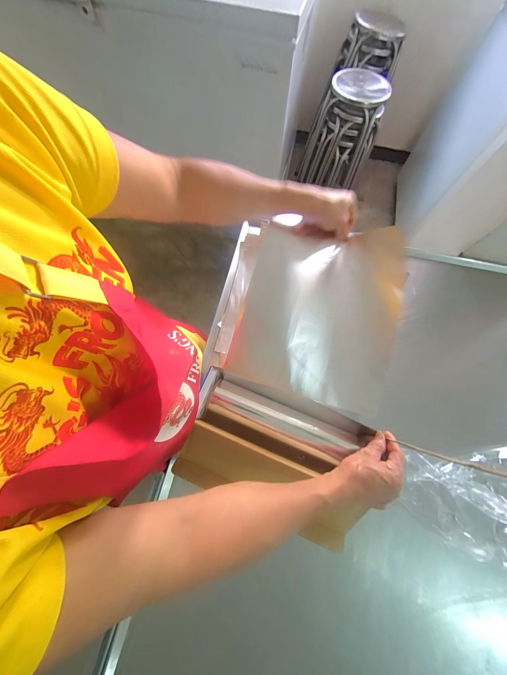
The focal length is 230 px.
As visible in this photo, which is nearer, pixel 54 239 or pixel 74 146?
pixel 54 239

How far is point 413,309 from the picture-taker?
60.5 cm

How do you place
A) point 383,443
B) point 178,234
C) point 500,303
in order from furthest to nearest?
point 178,234
point 500,303
point 383,443

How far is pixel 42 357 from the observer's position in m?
0.178

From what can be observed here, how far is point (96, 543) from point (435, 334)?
74.0cm

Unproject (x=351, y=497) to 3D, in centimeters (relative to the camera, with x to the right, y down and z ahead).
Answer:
(14.1, 23.1, 32.9)

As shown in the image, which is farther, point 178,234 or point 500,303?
point 178,234

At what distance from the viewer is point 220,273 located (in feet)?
4.827

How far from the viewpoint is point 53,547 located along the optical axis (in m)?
0.175

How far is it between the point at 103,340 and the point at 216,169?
297mm

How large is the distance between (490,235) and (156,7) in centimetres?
122.0

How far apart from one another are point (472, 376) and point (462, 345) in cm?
7.6

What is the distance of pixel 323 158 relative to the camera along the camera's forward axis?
4.173 ft

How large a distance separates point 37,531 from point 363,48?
6.465ft

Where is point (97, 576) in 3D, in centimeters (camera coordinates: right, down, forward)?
(-12.3, 18.9, 18.0)

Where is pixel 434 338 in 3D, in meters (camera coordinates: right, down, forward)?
(0.464, 0.004, 0.584)

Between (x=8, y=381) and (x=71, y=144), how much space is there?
202mm

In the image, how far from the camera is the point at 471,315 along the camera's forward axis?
588 millimetres

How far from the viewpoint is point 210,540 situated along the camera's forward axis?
24.9 cm

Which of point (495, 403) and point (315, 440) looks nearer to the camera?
point (315, 440)

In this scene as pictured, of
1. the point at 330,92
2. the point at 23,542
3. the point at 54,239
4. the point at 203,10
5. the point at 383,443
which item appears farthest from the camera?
the point at 330,92

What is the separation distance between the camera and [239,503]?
28.9 cm

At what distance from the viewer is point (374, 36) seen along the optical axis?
1.099m
